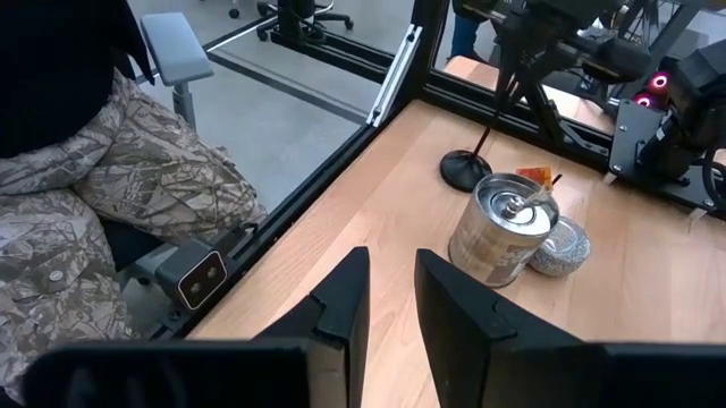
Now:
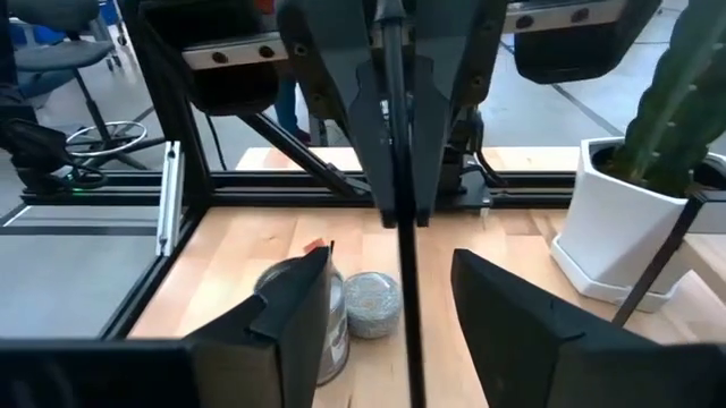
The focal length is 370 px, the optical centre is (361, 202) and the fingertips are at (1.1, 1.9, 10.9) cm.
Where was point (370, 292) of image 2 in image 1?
[560, 234]
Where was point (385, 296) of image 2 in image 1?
[574, 243]
